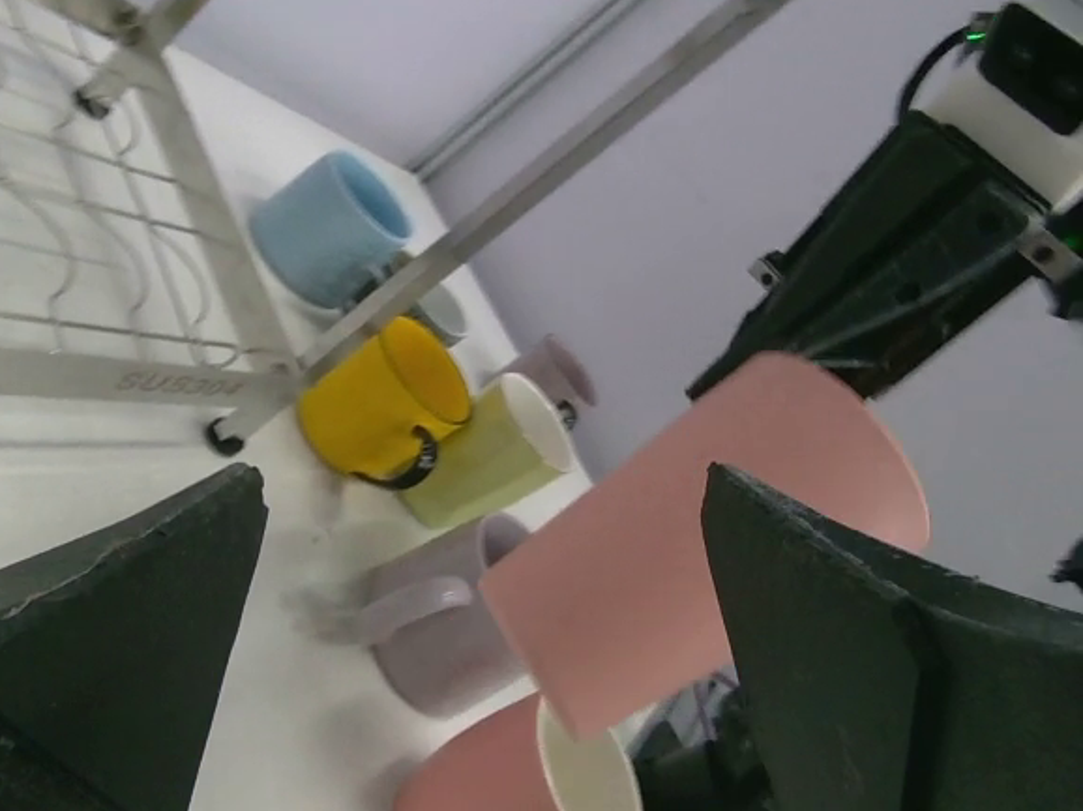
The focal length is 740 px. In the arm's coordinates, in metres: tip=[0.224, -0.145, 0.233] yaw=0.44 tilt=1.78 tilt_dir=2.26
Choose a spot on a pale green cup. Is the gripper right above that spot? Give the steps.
Pale green cup: pixel (514, 444)
Where the gripper would land: left of the image
Gap right in the image ≈ 0.156 m
Gap up in the image ≈ 0.276 m
Image right, in the arm's axes = (cos(yaw), sin(yaw)) = (cos(0.44), sin(0.44)) = (0.905, 0.426)
Image up, in the arm's axes = (-sin(yaw), cos(yaw)) = (-0.426, 0.905)
Move = gap right × image right + gap up × image up = 0.156 × (0.905, 0.426) + 0.276 × (-0.426, 0.905) = (0.024, 0.316) m
New position = tip + move = (0.224, -0.145) + (0.024, 0.316) = (0.248, 0.171) m
Distance to move = √(0.024² + 0.316²) = 0.317 m
Lined up (within 0.02 m)? 0.317 ≥ 0.02, so no
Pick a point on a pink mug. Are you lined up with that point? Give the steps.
Pink mug: pixel (514, 772)
Where the gripper would land: left of the image
Gap right in the image ≈ 0.175 m
Gap up in the image ≈ 0.068 m
Image right, in the arm's axes = (cos(yaw), sin(yaw)) = (cos(0.44), sin(0.44)) = (0.905, 0.426)
Image up, in the arm's axes = (-sin(yaw), cos(yaw)) = (-0.426, 0.905)
Move = gap right × image right + gap up × image up = 0.175 × (0.905, 0.426) + 0.068 × (-0.426, 0.905) = (0.129, 0.136) m
New position = tip + move = (0.224, -0.145) + (0.129, 0.136) = (0.353, -0.009) m
Distance to move = √(0.129² + 0.136²) = 0.187 m
Lined up (within 0.02 m)? 0.187 ≥ 0.02, so no
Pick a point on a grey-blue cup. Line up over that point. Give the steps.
Grey-blue cup: pixel (336, 225)
Where the gripper would land: left of the image
Gap right in the image ≈ -0.007 m (measured parallel to the ground, though from here the point appears right of the landing spot)
Gap up in the image ≈ 0.411 m
Image right, in the arm's axes = (cos(yaw), sin(yaw)) = (cos(0.44), sin(0.44)) = (0.905, 0.426)
Image up, in the arm's axes = (-sin(yaw), cos(yaw)) = (-0.426, 0.905)
Move = gap right × image right + gap up × image up = -0.007 × (0.905, 0.426) + 0.411 × (-0.426, 0.905) = (-0.181, 0.369) m
New position = tip + move = (0.224, -0.145) + (-0.181, 0.369) = (0.043, 0.224) m
Distance to move = √((-0.181)² + 0.369²) = 0.411 m
Lined up before the move (within 0.02 m)? 0.411 ≥ 0.02, so no
